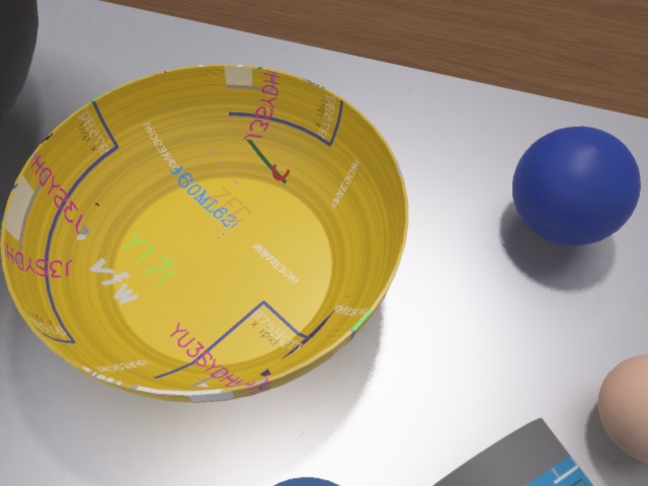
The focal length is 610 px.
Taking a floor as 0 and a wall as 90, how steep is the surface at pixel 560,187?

50°

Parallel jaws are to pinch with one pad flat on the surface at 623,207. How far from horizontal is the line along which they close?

27°

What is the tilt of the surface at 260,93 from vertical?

16°

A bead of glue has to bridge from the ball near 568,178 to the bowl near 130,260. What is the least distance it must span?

62 mm

